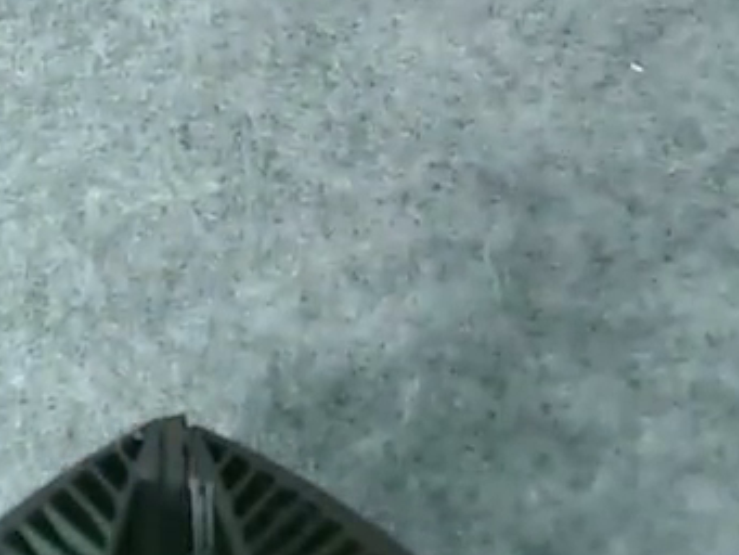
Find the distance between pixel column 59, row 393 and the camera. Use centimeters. 18.3
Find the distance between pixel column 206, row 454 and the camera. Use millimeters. 119
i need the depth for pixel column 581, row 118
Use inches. 8.3
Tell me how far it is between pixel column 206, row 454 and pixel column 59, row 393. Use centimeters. 7.5
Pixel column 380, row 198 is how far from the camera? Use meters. 0.202
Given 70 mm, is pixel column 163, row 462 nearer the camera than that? no
